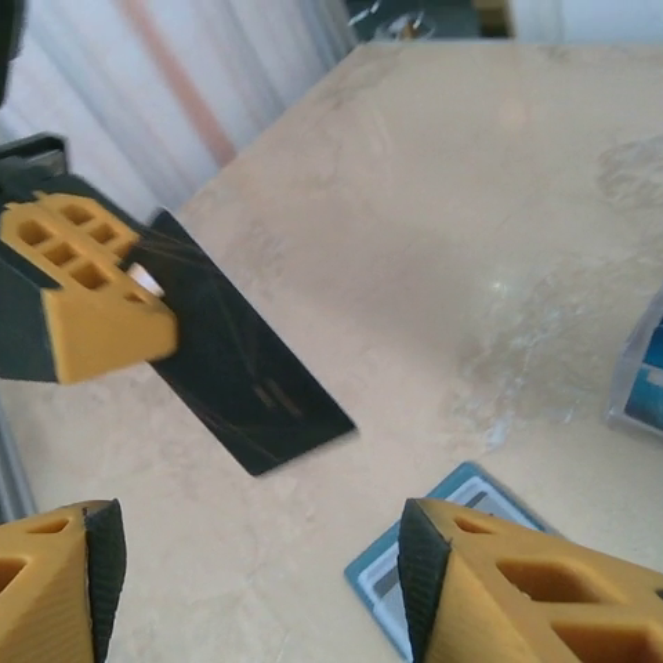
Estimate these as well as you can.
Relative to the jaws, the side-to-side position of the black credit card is 0.9 cm to the left.
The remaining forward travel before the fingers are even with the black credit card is 7.6 cm.
